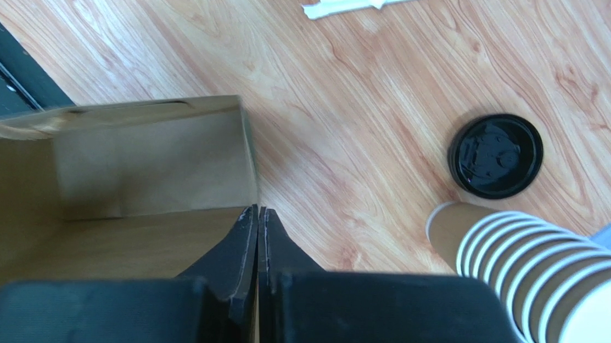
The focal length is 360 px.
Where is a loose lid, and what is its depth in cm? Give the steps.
Location: (494, 155)
Edge pixels: (449, 167), (542, 146)
Apparent size = sqrt((542 - 449)**2 + (167 - 146)**2) = 95 px
Real size ~ 9.7 cm
Distance = focal length * real size / apparent size = 360 * 9.7 / 95 = 36.8 cm
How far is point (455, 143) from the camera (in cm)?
36.6
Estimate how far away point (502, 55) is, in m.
0.374
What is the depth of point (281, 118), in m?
0.385
